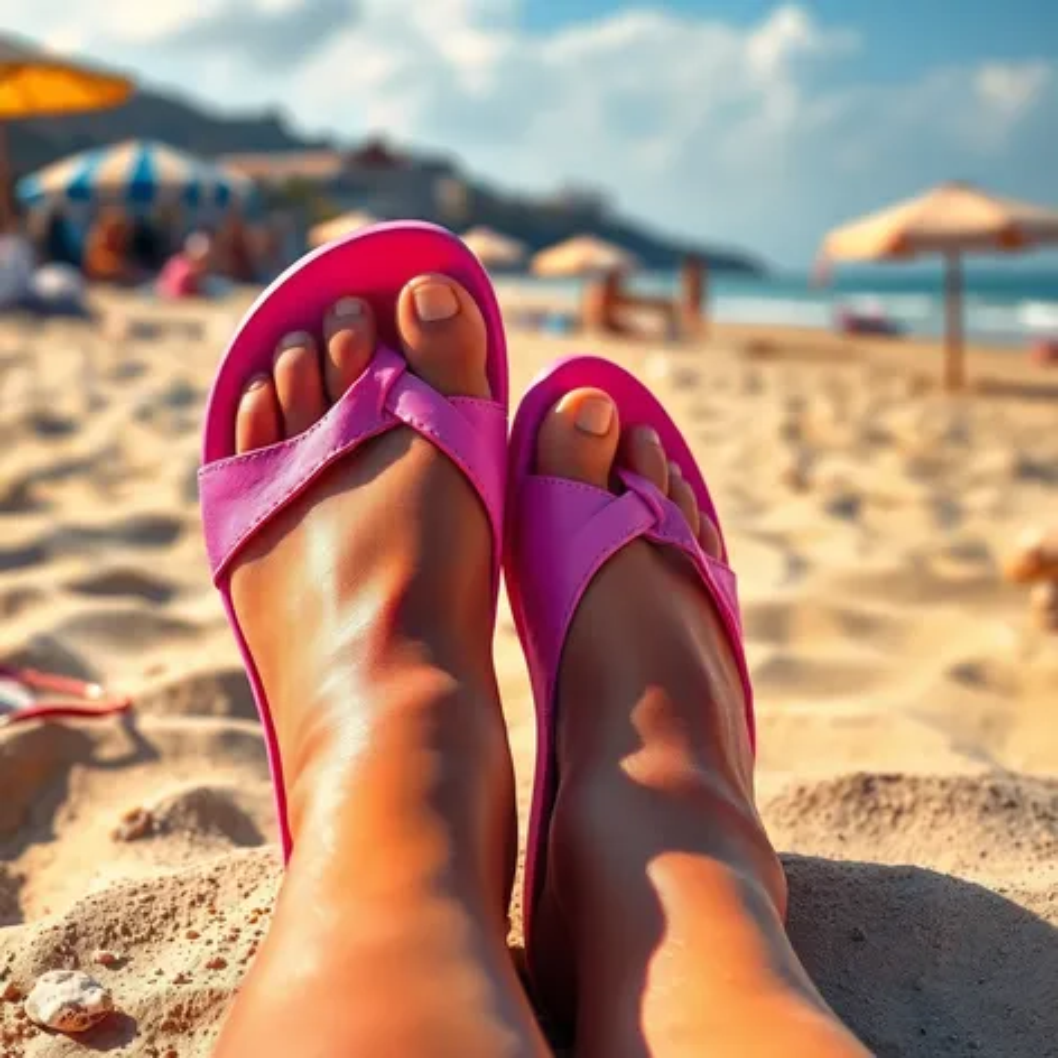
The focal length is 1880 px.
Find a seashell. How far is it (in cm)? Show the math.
Pixel: (68, 1000)
Edges: (25, 1000), (113, 1003)
Size in pixels = √((113 - 25)² + (1003 - 1000)²) = 88 px
Physical size ≈ 3.8 cm
Distance = focal length × physical size / size in pixels = 1880 × 3.8 / 88 = 81.2 cm
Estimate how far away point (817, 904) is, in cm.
84.1
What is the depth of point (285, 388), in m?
0.89
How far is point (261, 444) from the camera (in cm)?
88.2
